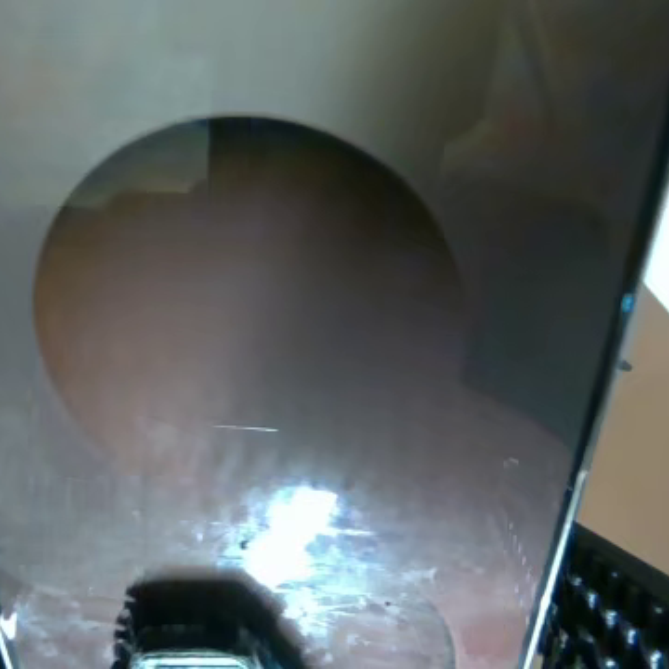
- jaw tip to the phone seen at (259, 222) distance: 2.3 inches
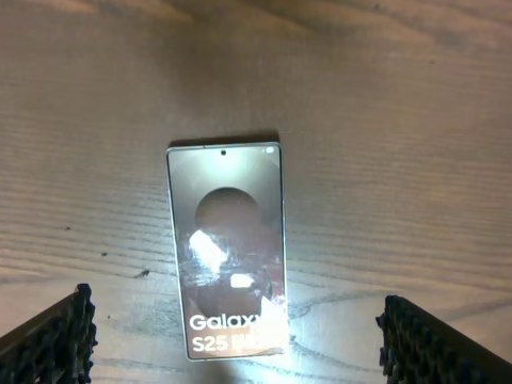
- jaw tip to the phone seen at (225, 176) distance: 5.8 inches
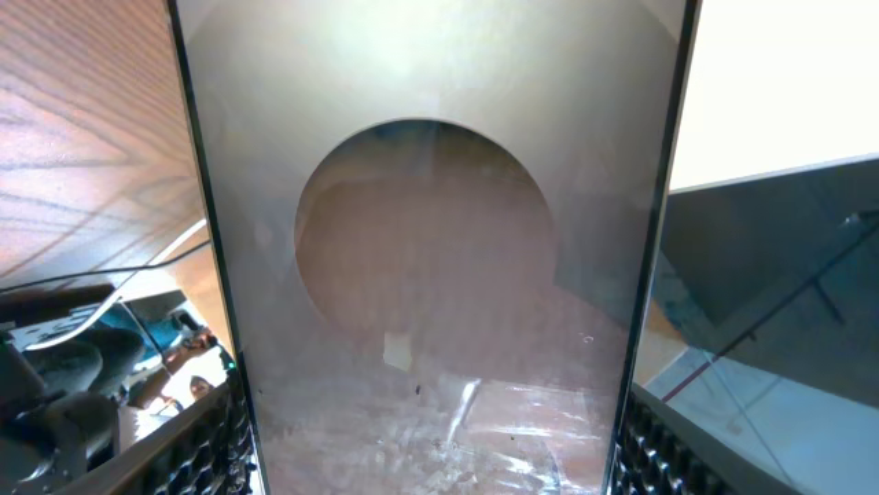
- jaw tip to the phone seen at (434, 135) distance: 2.2 inches
